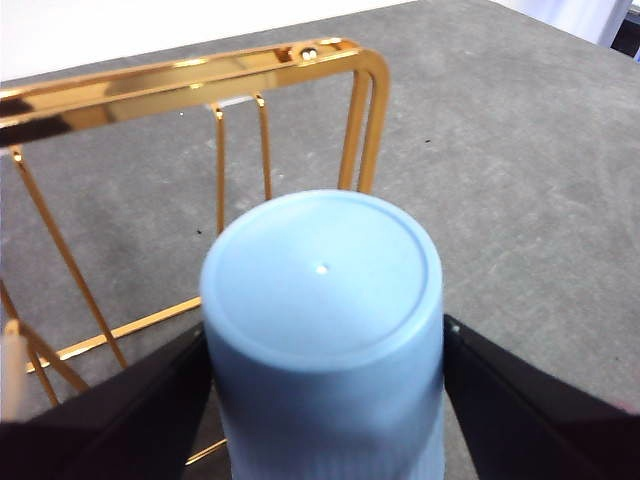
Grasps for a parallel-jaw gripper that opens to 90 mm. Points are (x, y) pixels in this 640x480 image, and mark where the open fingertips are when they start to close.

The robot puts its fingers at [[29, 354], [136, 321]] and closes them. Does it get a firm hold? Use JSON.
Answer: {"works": false, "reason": "off_balance"}

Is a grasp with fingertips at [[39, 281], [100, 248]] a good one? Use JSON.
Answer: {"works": true}

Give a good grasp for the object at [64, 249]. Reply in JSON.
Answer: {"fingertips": [[45, 270], [91, 252]]}

